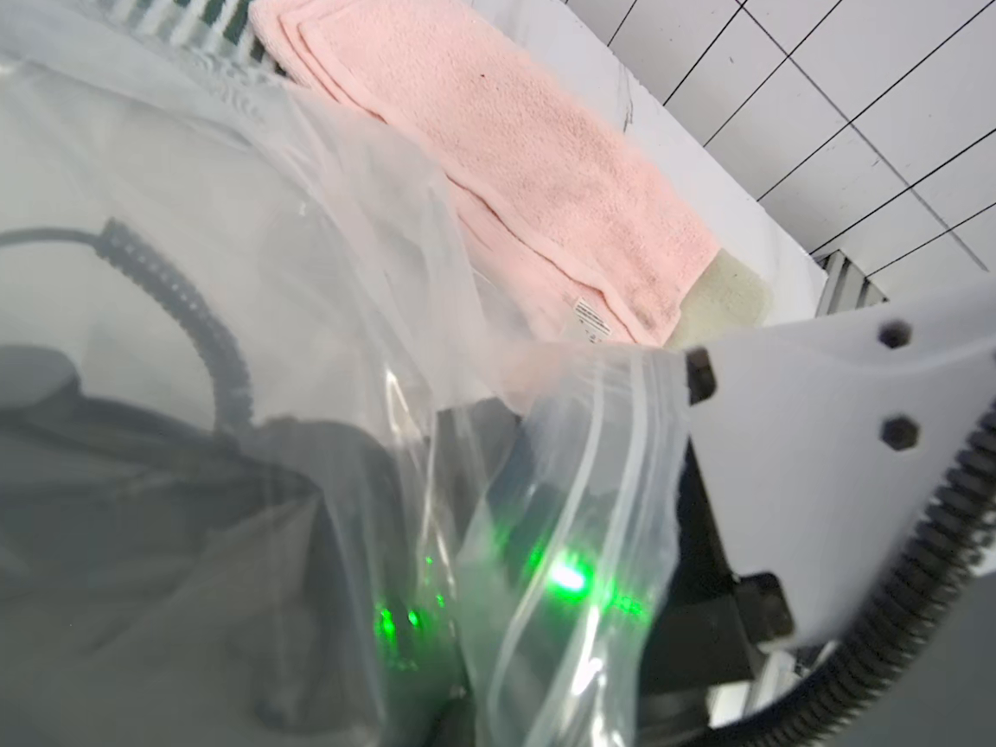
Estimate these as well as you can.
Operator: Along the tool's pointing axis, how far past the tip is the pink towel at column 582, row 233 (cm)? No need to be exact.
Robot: Approximately 35cm.
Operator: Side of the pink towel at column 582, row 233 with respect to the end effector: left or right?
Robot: Going by the photo, right.
